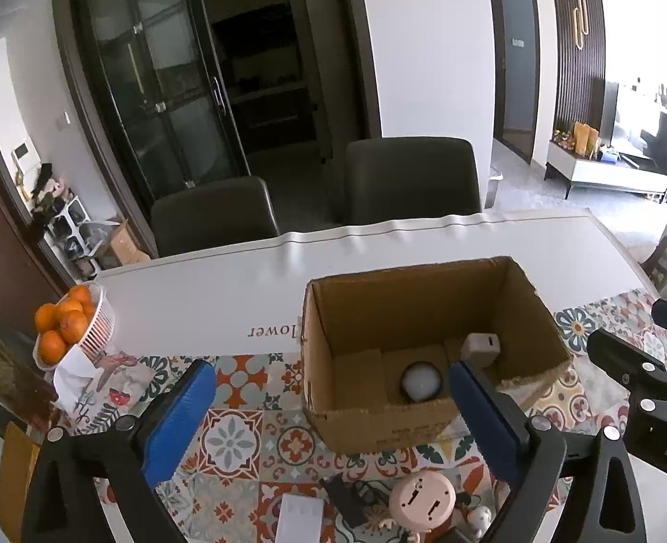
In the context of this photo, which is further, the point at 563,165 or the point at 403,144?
the point at 563,165

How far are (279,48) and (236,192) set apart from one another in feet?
8.834

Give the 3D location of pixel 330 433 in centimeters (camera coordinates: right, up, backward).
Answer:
(-0.3, -14.2, -23.0)

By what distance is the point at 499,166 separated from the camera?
2.395 meters

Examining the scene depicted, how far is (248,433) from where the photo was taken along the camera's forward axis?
1.102 feet

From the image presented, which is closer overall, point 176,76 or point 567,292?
point 567,292

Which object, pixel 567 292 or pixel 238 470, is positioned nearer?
pixel 238 470

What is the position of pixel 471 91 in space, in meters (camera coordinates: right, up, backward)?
(0.665, 0.874, -1.099)

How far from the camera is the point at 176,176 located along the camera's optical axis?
4.922 feet

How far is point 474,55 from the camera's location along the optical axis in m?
0.965

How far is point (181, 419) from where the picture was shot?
0.077m

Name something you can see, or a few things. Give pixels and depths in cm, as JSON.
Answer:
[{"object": "tablecloth", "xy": [273, 331], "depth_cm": 45.8}]

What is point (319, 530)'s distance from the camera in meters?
0.222

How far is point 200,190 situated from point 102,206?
1.390m

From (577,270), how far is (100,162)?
211.2 cm

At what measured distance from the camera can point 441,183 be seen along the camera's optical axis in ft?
2.376

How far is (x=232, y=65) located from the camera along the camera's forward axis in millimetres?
2397

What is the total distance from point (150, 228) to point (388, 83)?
1668 millimetres
